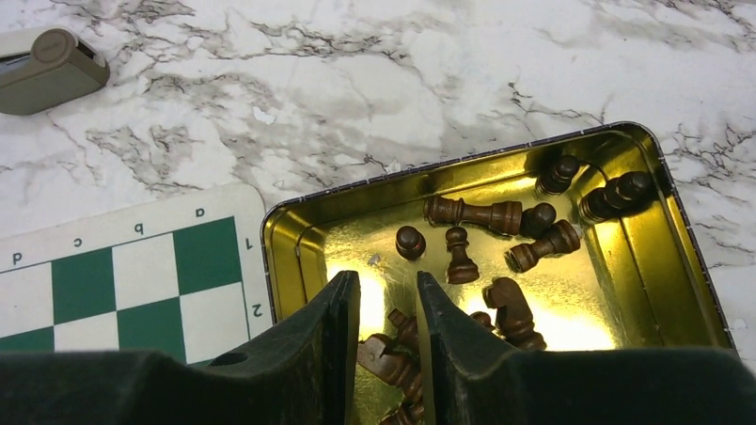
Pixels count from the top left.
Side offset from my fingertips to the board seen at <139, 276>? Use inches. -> left by 5.6
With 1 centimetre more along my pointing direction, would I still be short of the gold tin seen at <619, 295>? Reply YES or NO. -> YES
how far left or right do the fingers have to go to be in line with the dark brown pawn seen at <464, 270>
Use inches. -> right by 1.4
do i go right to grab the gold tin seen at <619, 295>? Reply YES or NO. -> YES
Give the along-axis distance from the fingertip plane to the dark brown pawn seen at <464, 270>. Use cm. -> 3.2
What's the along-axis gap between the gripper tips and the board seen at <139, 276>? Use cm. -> 4.4
